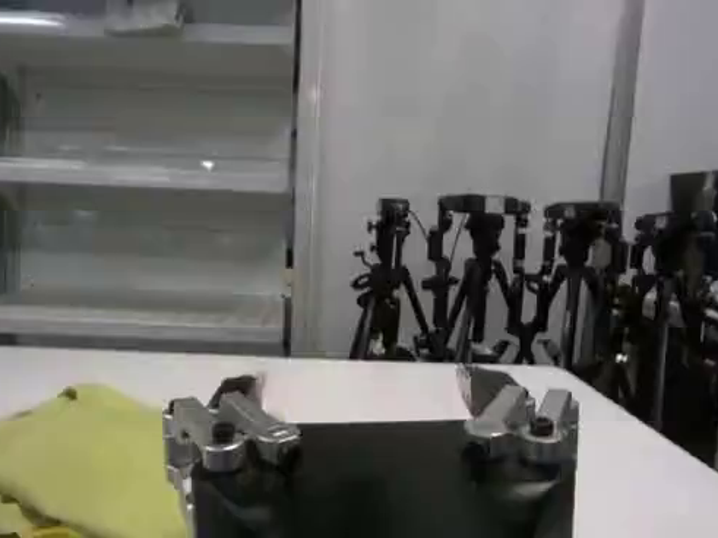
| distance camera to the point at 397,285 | 1.20 m |
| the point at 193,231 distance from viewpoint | 1.52 m |
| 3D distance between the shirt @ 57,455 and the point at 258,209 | 1.19 m |
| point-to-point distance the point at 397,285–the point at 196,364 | 0.61 m |
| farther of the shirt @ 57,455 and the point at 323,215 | The point at 323,215 |
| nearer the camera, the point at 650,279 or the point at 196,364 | The point at 196,364 |
